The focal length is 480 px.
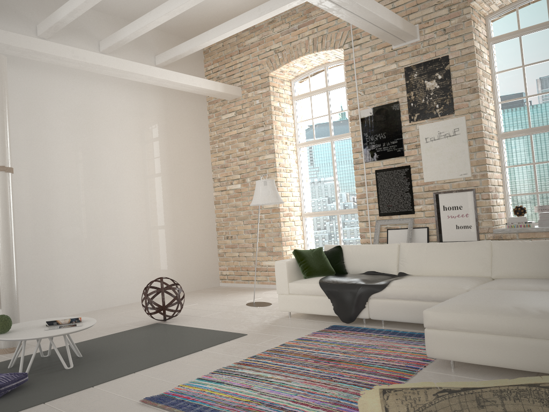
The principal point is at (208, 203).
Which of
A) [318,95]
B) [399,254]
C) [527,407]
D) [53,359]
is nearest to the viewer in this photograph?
[527,407]

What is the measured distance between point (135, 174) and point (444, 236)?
4.77 meters

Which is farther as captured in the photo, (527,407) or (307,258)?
(307,258)

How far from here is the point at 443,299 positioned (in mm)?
4346

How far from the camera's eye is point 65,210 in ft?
23.2

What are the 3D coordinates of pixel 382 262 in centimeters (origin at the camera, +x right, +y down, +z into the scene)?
(201, 68, 554)

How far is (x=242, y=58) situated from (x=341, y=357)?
6.31m

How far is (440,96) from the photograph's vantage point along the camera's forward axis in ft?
20.8

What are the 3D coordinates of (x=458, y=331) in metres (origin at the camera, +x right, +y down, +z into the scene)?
(1.72, 0.88, 3.29)

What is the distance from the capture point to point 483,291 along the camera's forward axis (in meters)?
3.87

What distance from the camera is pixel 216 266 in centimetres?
922

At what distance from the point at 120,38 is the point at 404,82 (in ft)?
13.8

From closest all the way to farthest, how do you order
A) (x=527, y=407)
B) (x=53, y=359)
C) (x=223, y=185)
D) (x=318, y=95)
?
(x=527, y=407), (x=53, y=359), (x=318, y=95), (x=223, y=185)

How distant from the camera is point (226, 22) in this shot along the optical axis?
734 cm

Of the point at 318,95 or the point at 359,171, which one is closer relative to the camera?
the point at 359,171

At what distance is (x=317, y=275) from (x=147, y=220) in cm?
349

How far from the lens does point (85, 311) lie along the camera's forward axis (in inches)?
282

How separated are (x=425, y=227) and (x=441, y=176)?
2.31ft

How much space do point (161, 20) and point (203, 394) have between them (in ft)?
17.4

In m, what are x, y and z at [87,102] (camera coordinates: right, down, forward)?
(-1.90, -1.59, 7.51)

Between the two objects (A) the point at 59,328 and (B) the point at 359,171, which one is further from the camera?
(B) the point at 359,171

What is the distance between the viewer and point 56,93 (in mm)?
7147

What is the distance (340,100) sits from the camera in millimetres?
8156
